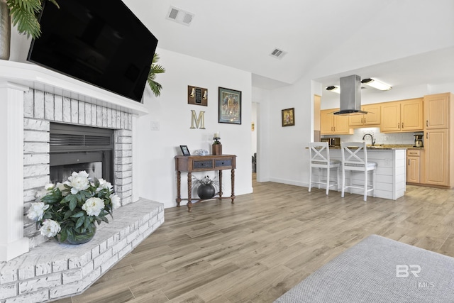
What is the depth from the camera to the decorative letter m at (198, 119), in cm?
382.0
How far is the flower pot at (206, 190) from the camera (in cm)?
357.0
